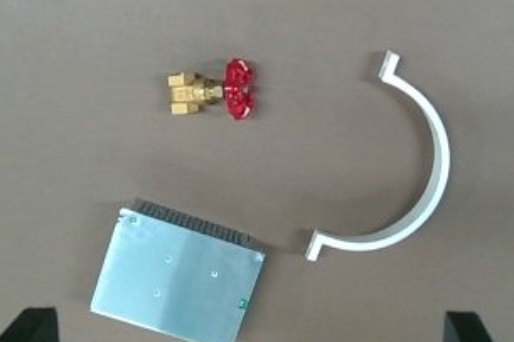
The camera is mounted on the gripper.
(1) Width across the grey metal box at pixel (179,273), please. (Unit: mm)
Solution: About 128 mm.
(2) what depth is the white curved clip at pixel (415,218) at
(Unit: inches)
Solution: About 23.0 in.
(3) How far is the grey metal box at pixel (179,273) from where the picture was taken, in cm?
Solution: About 56.4 cm.
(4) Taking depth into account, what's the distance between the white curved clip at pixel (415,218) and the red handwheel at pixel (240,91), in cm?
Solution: About 19.5 cm.
